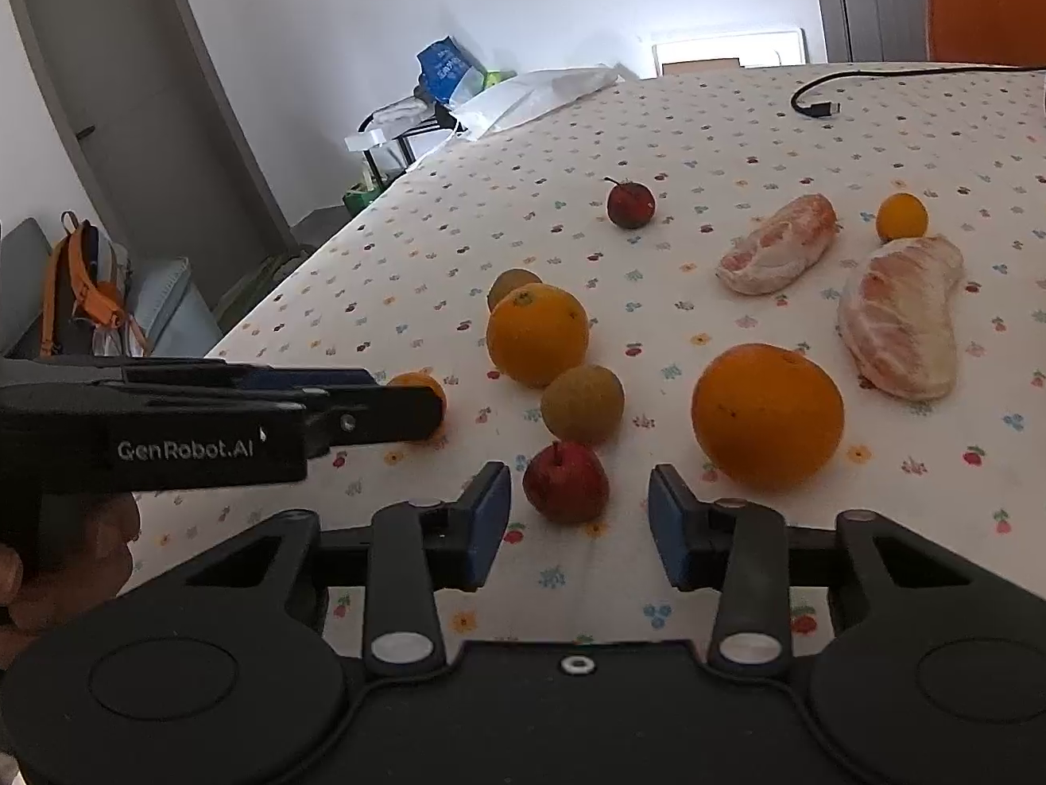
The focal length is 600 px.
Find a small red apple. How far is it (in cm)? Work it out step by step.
Position in the image: (567, 486)
Endpoints: (523, 482), (607, 482)
Size in pixels = 607 - 523 = 84 px
Real size ~ 2.5 cm
Depth = focal length * real size / size in pixels = 600 * 2.5 / 84 = 17.9 cm
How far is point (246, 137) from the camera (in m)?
2.339
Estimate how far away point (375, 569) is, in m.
0.072
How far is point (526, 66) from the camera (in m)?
1.862
